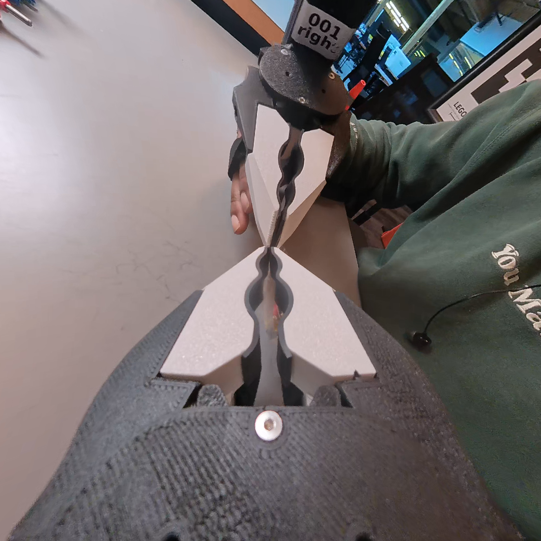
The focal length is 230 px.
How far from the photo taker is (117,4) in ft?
0.952

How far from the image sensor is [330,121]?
0.180 m

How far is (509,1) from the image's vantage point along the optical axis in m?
4.161

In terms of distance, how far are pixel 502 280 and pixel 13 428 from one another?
1.137ft

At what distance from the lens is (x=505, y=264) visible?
20.9 cm

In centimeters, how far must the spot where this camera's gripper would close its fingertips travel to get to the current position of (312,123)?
10.9

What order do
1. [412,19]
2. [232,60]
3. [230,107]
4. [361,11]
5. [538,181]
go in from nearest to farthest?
1. [361,11]
2. [538,181]
3. [230,107]
4. [232,60]
5. [412,19]

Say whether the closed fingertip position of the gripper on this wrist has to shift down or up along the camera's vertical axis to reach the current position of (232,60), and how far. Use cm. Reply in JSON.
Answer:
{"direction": "up", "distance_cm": 37.2}

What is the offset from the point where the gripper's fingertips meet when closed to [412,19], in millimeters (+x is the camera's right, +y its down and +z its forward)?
(2772, -4895, 4283)

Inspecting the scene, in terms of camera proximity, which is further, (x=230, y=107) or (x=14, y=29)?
(x=230, y=107)

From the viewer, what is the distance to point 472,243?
0.241 m

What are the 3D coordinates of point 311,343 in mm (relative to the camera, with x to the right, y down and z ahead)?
(13, 24, 74)

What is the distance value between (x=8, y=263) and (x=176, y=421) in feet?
0.468

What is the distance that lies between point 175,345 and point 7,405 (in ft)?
0.315

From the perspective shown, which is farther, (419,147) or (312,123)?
(419,147)

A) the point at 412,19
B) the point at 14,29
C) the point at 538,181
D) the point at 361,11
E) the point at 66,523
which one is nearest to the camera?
the point at 66,523

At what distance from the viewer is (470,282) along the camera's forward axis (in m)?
0.221

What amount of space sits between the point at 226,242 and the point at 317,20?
0.172m

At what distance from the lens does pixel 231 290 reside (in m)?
0.096

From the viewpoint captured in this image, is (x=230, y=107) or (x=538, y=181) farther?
(x=230, y=107)

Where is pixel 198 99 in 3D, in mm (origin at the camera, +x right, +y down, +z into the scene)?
(-94, -222, 296)

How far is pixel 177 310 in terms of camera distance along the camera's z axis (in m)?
0.086

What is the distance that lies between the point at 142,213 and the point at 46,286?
7.9cm

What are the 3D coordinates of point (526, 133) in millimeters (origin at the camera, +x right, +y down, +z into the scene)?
(274, -146, 243)

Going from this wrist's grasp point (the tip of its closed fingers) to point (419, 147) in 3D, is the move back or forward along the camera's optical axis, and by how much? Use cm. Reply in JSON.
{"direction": "forward", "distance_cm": 18.8}

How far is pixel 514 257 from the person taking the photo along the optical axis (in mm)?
207

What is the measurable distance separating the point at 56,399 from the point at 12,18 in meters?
0.311
